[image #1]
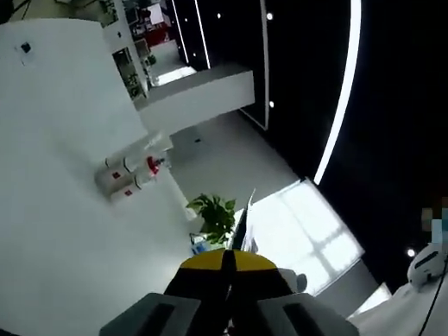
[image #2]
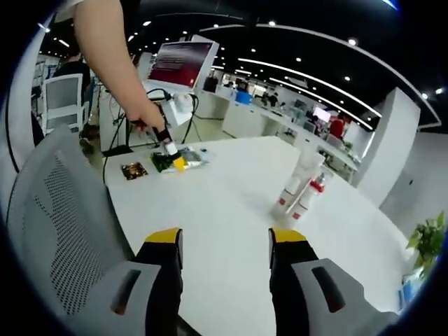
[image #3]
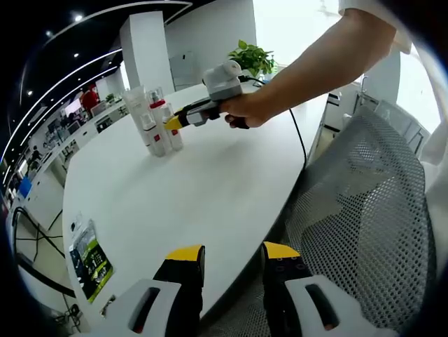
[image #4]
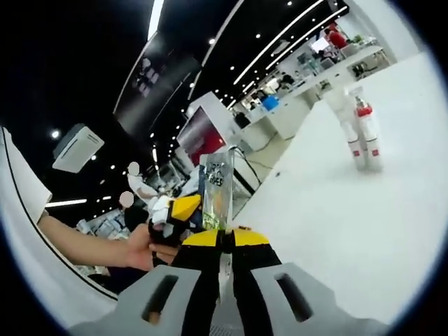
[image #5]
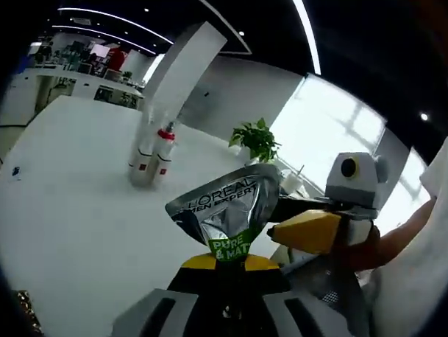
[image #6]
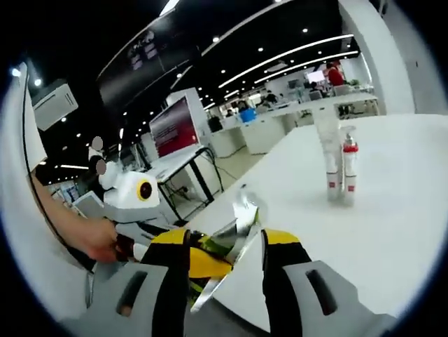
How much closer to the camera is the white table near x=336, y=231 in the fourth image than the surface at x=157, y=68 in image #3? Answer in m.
1.71 metres.
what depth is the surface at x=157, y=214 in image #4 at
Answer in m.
0.21 metres.
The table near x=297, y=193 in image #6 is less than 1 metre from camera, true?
Yep.
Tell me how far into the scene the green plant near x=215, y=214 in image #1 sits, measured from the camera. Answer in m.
1.22 metres.
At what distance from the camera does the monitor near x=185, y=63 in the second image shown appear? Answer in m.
0.50 metres.
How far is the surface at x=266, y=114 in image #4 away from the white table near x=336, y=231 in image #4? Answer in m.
2.95 metres.
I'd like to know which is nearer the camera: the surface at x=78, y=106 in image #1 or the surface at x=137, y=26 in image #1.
The surface at x=78, y=106 in image #1.
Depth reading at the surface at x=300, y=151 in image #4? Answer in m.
0.56 metres.
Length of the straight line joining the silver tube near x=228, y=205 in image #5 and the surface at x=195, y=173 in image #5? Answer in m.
0.46 metres.
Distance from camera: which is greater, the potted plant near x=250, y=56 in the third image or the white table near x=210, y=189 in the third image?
The potted plant.
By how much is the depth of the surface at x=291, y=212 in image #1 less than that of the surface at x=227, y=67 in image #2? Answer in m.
1.82 metres.
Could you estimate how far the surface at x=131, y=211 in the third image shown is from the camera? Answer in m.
0.22 metres.
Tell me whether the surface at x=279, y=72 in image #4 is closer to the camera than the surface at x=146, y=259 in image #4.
Nope.
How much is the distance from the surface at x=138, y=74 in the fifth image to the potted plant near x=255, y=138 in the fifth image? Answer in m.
5.76 metres.
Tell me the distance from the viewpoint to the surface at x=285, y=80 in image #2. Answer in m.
4.52 metres.
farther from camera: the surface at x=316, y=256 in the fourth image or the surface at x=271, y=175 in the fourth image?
The surface at x=271, y=175 in the fourth image.
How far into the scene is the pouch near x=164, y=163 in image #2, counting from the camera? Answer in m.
0.37 metres.
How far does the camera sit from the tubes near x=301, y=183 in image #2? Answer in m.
0.30 metres.
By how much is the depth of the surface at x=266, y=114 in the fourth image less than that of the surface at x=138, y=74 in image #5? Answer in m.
1.54 metres.
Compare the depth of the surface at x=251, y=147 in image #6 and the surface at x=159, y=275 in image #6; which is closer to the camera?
The surface at x=159, y=275 in image #6.
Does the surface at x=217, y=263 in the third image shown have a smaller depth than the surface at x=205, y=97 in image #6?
Yep.
